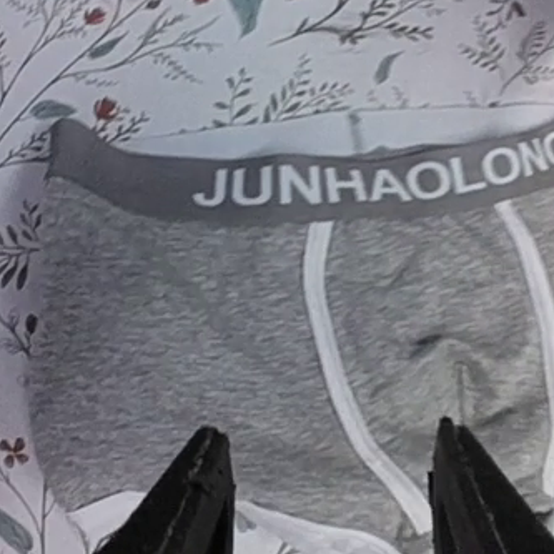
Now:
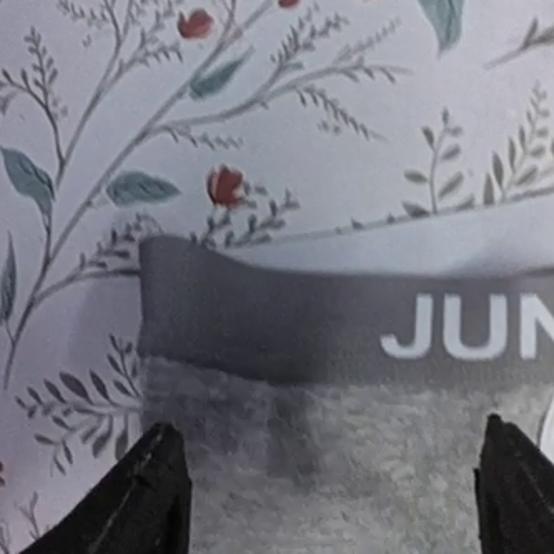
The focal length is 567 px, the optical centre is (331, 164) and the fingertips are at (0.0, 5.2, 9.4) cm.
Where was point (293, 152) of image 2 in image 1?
[147, 89]
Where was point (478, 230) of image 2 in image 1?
[259, 135]
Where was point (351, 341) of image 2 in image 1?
[175, 196]
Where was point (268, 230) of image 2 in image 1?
[129, 133]
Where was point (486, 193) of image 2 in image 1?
[265, 116]
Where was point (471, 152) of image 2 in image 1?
[257, 92]
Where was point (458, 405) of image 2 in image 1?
[242, 236]
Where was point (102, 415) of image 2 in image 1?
[11, 255]
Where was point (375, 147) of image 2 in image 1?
[197, 88]
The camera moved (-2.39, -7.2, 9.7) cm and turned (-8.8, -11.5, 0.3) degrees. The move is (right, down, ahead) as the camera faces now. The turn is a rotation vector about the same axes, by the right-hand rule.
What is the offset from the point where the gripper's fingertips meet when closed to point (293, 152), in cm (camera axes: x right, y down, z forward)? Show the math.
In image 1: (147, 89)
Lens distortion: small
With the camera's turn undone = (147, 89) rotated by (8.8, 11.5, -0.3) degrees = (262, 4)
Disparity in y = 4 − 152 = -148 px
Pixels from centre = 4 − 164 = -160 px
Depth = (focal length × move down − pixels from centre × move ahead) / disparity = (567 × (-7.2) − (-160) × 9.7) / (-148) = (-4082.4 − (-1552)) / (-148) = -2530.4 / (-148) = 17.1 cm
Right of the camera = (x − centre x) × depth / focal length = (293 − 331) × 17.1 / 567 = -1.1 cm
Down from the camera = (y − centre y) × depth / focal length = (152 − 164) × 17.1 / 567 = -0.4 cm
Offset = (right, down, depth) − fingertips = (-1.1, -0.4, 17.1) − (0.0, 5.2, 9.4) = (-1.1, -5.6, 7.7) cm
If I closed now, would that point be between the fingertips? no
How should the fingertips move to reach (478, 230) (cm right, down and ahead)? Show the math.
In image 1: (259, 135)
Lens distortion: small
With the camera's turn undone = (259, 135) rotated by (8.8, 11.5, -0.3) degrees = (373, 46)
Disparity in y = 46 − 230 = -184 px
Pixels from centre = 46 − 164 = -118 px
Depth = (focal length × move down − pixels from centre × move ahead) / disparity = (567 × (-7.2) − (-118) × 9.7) / (-184) = (-4082.4 − (-1144.6)) / (-184) = -2937.8 / (-184) = 16.0 cm
Right of the camera ≈ 4.3 cm
Down from the camera ≈ 1.9 cm
Offset = (right, down, depth) − fingertips = (4.3, 1.9, 16.0) − (0.0, 5.2, 9.4) = (4.3, -3.3, 6.6) cm
If I closed now, would that point be between the fingertips? no
